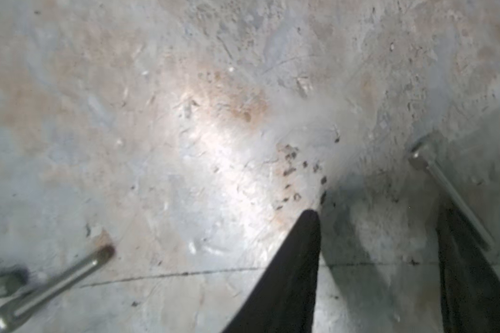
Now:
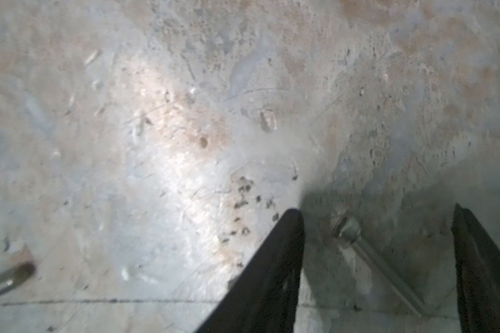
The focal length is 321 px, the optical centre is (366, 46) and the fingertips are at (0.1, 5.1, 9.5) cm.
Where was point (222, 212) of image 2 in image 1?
[273, 181]
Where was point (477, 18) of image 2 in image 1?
out of view
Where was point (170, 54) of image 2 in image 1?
[207, 37]
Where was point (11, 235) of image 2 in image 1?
[90, 221]
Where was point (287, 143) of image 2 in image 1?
[326, 107]
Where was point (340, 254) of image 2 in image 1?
[391, 210]
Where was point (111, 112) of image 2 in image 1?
[161, 99]
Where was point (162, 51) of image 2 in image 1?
[199, 36]
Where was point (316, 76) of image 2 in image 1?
[345, 37]
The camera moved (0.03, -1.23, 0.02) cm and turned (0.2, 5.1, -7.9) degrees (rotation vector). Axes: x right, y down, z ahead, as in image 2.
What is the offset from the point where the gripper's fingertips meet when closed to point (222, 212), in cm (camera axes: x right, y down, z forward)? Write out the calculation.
Match in image 1: (273, 181)
Lens distortion: small
Without the rotation = (273, 181) rotated by (-0.2, -5.1, 7.9) degrees = (222, 170)
Disparity in y = 170 − 212 = -42 px
Pixels from centre = 170 − 46 = 124 px
Depth = (focal length × move down − pixels from centre × move ahead) / disparity = (321 × (-1.23) − 124 × 0.02) / (-42) = (-394.83 − 2.48) / (-42) = -397.31 / (-42) = 9.5 cm
Right of the camera ≈ -4.3 cm
Down from the camera ≈ 4.6 cm
Offset = (right, down, depth) − fingertips = (-4.3, 4.6, 9.5) − (0.1, 5.1, 9.5) = (-4.4, -0.5, 0.0) cm
Between the fingers? maybe
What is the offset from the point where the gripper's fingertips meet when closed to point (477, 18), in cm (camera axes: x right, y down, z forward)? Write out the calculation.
Match in image 1: out of view, so can't triangulate
Estimated depth ≈ 10.4 cm
Right of the camera = (x − centre x) × depth / focal length = (477 − 366) × 10.4 / 321 = 3.6 cm
Down from the camera = (y − centre y) × depth / focal length = (18 − 46) × 10.4 / 321 = -0.9 cm
Offset = (right, down, depth) − fingertips = (3.6, -0.9, 10.4) − (0.1, 5.1, 9.5) = (3.5, -6.0, 0.9) cm
Between the fingers? no
